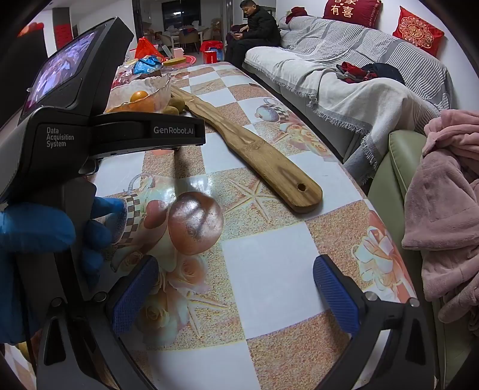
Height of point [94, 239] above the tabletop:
3.2 centimetres
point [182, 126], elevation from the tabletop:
5.3 centimetres
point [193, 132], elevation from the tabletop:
4.5 centimetres
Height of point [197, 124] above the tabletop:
4.7 centimetres
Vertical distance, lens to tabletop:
11.5 centimetres
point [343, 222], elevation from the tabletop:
0.0 centimetres
